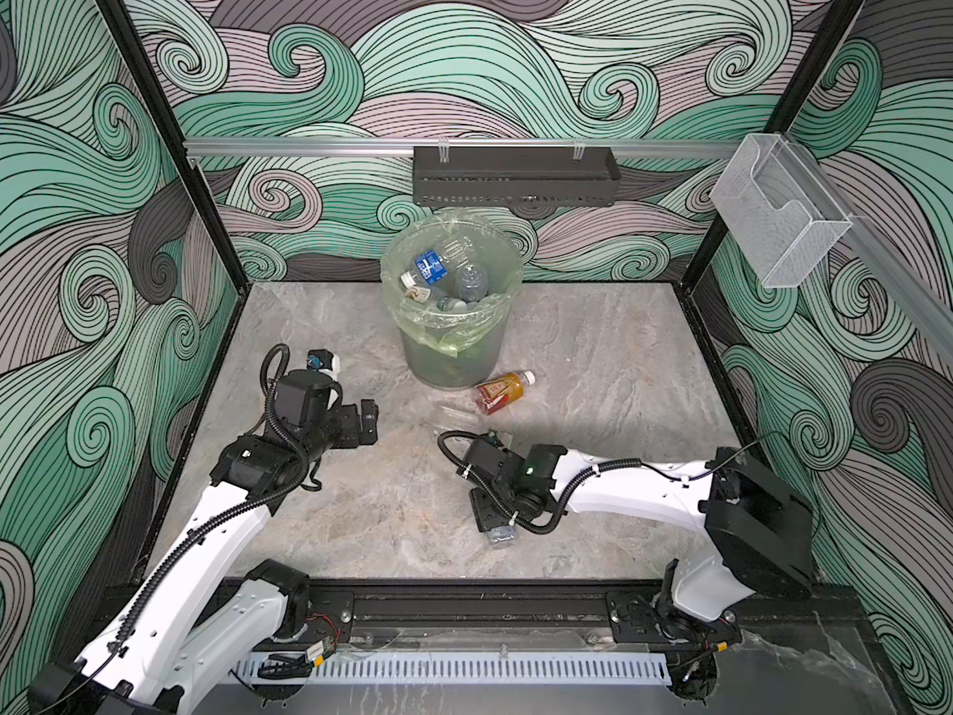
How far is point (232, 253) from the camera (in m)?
1.180
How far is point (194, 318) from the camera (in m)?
1.058
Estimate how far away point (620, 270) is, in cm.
125.6
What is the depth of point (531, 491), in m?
0.585
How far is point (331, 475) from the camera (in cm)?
90.3
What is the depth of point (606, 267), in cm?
124.8
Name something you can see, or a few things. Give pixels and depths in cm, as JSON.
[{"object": "green plastic bin liner", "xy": [498, 247], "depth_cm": 94.4}]
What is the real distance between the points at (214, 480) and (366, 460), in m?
0.447
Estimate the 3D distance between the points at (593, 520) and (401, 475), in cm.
36.2
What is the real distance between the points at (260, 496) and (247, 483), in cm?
2.2
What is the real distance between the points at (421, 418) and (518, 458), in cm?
35.3
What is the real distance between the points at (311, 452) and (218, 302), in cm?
72.8
